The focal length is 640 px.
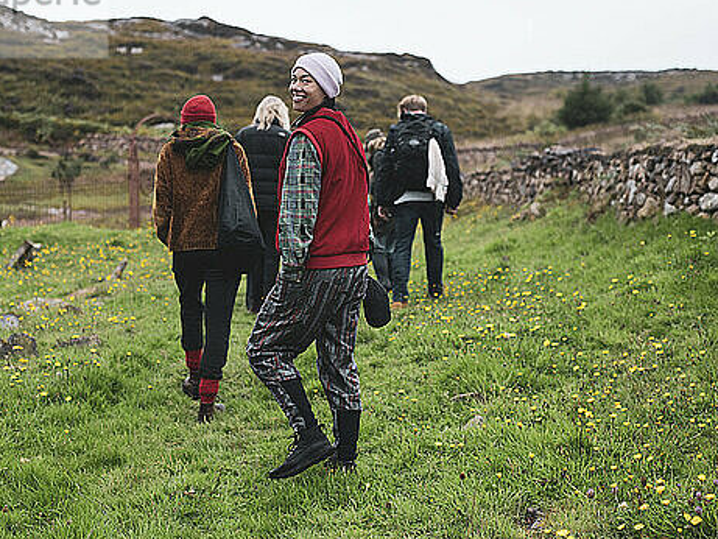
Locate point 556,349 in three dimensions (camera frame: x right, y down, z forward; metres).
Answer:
(1.53, 0.62, 5.01)

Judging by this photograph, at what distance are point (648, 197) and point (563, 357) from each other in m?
4.01

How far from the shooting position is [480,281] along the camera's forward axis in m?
7.78

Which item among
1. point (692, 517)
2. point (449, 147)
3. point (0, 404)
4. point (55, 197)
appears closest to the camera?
point (692, 517)

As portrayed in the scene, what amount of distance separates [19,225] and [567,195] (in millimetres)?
12873

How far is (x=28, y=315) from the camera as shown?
23.3ft

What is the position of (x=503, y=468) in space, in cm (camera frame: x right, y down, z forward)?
(75, 102, 335)

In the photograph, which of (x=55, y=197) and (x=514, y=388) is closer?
(x=514, y=388)

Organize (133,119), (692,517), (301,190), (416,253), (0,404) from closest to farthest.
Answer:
(692,517)
(301,190)
(0,404)
(416,253)
(133,119)

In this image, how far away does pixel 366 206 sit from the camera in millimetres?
3359

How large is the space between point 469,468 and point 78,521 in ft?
6.53

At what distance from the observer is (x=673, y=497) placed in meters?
2.72

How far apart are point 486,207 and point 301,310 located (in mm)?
12993

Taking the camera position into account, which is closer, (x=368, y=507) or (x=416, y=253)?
(x=368, y=507)

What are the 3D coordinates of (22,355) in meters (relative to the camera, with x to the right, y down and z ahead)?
(-2.87, 0.74, 5.41)

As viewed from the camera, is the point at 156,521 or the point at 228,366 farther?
the point at 228,366

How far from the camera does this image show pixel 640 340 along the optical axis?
4879 millimetres

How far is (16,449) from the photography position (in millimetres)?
3872

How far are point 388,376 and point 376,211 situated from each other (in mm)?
2532

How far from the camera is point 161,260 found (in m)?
11.4

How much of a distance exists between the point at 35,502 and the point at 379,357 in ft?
9.64

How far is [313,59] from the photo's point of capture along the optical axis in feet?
10.6

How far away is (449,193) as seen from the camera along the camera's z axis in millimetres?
6979
